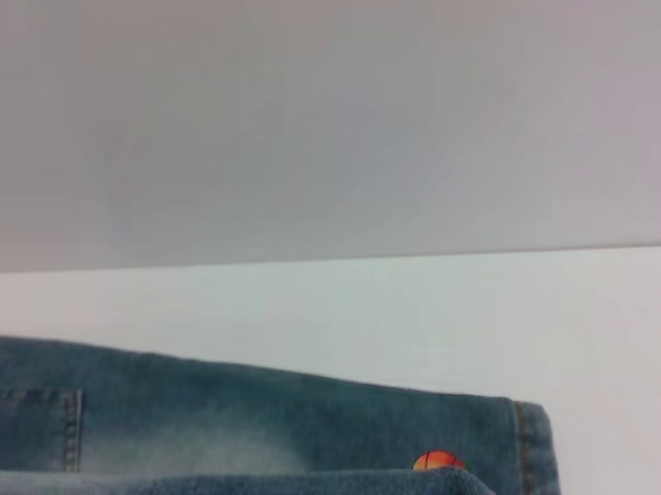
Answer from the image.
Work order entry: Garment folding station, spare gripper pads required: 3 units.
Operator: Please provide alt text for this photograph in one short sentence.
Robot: A denim garment lies on a white surface with a small orange object partly tucked behind a fold.
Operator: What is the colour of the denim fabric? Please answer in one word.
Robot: Blue
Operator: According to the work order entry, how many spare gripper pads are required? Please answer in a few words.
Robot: 3 units
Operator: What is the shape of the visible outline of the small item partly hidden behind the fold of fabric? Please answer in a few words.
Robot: A rounded dome
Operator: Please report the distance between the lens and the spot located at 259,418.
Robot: 36.8 centimeters.
